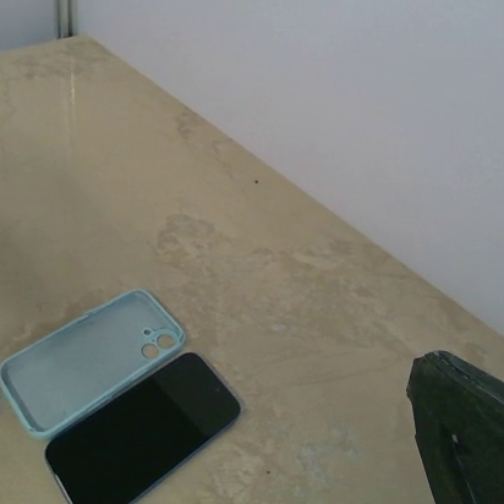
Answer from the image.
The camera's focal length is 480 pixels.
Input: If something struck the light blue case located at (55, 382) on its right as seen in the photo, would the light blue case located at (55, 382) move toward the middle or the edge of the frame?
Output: the edge
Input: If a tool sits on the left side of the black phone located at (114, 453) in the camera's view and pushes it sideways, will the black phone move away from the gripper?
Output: no
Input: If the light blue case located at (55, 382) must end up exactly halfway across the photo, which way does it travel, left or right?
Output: right
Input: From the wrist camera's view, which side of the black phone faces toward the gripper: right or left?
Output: right
